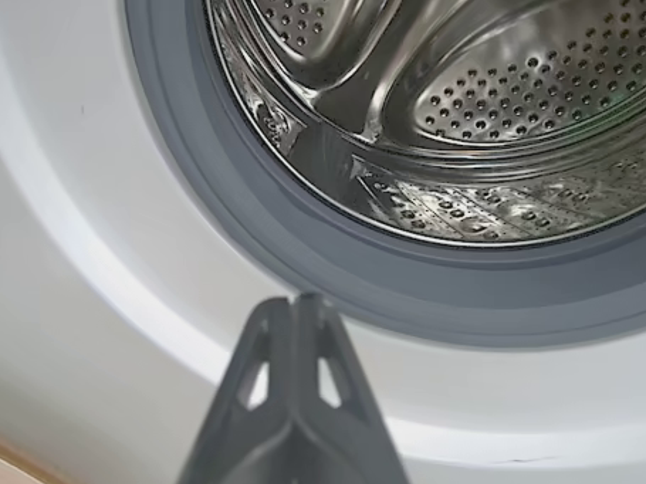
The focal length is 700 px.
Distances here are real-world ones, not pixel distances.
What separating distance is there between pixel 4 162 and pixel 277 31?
1.358 ft

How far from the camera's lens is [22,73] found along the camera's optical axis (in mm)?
357

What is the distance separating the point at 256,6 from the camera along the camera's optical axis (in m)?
0.717

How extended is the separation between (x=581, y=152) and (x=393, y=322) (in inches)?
16.76

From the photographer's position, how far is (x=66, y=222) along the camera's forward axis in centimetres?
39.2

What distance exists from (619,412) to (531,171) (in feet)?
1.248

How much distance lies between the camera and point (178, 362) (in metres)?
0.423

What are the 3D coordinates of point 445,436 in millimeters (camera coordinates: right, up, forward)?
(75, -121, 432)

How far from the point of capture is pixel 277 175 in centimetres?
42.9

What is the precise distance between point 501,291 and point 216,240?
16.4cm

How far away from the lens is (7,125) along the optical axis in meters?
0.362

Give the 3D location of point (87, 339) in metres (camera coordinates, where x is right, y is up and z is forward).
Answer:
(-0.146, -0.061, 0.429)

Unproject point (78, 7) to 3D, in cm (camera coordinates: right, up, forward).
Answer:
(-11.6, 11.0, 33.4)

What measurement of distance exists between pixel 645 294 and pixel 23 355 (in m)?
0.373

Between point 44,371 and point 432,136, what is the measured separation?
475mm

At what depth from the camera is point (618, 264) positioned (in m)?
0.383

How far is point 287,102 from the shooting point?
0.736 m

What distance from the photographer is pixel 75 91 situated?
0.358 metres
